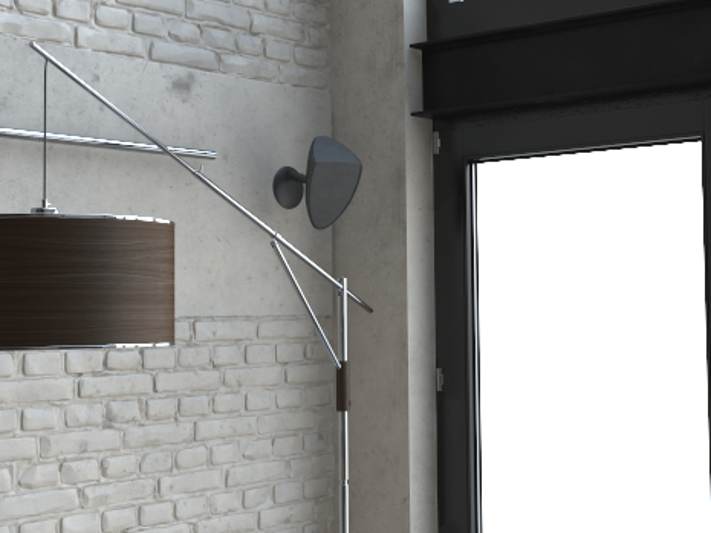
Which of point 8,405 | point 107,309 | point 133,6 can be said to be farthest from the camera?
point 133,6

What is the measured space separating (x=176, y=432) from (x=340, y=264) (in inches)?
34.4

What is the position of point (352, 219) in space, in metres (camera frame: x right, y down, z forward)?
(-0.01, -0.16, 4.70)

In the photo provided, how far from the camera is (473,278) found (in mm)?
4538

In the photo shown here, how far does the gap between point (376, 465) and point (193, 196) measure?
1.10m

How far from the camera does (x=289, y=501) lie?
458 centimetres

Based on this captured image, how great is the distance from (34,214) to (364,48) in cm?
212

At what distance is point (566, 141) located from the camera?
4.26 metres

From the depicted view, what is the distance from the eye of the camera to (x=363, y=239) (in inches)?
184

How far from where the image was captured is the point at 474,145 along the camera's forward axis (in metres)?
4.51

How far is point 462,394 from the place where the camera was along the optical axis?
4528 mm

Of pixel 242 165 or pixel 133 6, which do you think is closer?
pixel 133 6

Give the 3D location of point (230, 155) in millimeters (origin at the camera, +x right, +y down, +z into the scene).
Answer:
(-400, -362, 4424)

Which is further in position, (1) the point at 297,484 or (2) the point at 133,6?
(1) the point at 297,484

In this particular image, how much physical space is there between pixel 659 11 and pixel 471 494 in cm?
169

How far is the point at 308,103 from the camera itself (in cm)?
469

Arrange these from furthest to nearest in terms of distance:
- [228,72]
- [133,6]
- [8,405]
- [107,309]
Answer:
1. [228,72]
2. [133,6]
3. [8,405]
4. [107,309]

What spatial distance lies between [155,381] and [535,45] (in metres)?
1.59

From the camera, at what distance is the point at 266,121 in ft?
14.9

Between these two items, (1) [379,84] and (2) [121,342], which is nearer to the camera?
(2) [121,342]

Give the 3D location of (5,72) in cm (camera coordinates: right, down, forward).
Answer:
(-95, -54, 383)

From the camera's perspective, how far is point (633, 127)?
4.09 m

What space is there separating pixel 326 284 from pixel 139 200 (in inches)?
32.9
